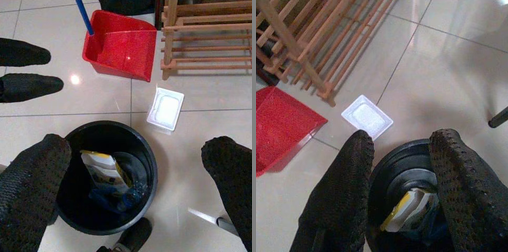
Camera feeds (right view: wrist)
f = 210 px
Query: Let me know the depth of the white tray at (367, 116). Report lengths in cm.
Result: Around 68.7 centimeters.
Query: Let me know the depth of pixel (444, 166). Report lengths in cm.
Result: Around 8.2 centimeters.
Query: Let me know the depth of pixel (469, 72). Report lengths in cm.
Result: Around 71.4 centimeters.
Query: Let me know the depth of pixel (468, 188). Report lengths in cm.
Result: Around 6.4 centimeters.
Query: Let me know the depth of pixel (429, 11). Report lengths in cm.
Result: Around 79.7 centimeters.
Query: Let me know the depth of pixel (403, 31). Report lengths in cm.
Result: Around 78.0 centimeters.
